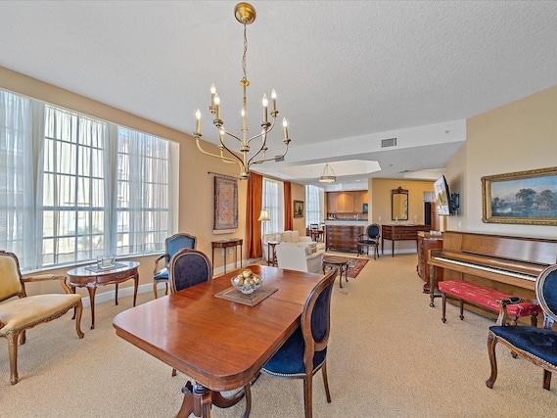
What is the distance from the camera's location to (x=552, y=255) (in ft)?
7.62

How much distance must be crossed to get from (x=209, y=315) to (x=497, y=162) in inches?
159

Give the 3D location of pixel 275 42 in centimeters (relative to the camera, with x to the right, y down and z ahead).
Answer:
(-2, -143, 197)

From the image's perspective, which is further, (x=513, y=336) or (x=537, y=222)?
(x=537, y=222)

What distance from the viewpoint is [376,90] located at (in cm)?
273

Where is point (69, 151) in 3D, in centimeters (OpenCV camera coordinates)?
(-269, -75, 301)

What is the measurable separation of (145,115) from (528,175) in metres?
5.24

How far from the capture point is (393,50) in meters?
2.05

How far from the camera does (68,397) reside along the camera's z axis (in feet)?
5.49

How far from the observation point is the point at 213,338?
3.86ft

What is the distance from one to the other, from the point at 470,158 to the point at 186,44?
13.3 feet

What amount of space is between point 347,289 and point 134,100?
170 inches

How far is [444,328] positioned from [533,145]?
2461 mm

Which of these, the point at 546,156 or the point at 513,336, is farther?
the point at 546,156

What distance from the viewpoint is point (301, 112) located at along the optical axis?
3.32 m

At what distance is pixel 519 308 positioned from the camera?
2116 millimetres

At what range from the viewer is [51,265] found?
2.84 metres

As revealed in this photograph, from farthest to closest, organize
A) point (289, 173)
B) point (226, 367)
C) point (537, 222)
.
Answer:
1. point (289, 173)
2. point (537, 222)
3. point (226, 367)

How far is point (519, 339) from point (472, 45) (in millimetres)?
2387

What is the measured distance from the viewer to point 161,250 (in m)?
4.03

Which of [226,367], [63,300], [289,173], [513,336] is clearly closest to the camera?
[226,367]

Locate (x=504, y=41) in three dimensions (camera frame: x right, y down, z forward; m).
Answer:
(1.92, -1.42, 1.92)

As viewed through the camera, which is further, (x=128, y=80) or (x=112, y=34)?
(x=128, y=80)
